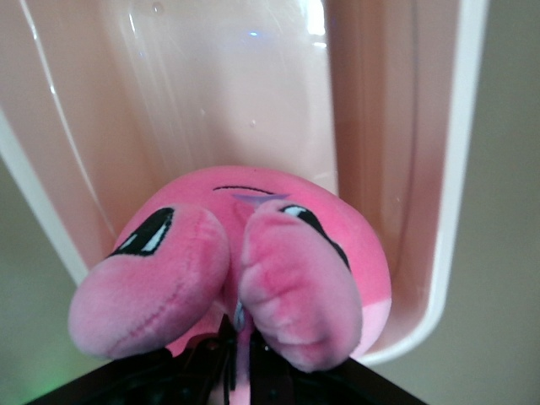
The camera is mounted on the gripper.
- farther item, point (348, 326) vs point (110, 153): point (110, 153)
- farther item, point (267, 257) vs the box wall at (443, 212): the box wall at (443, 212)
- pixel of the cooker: cooker not found
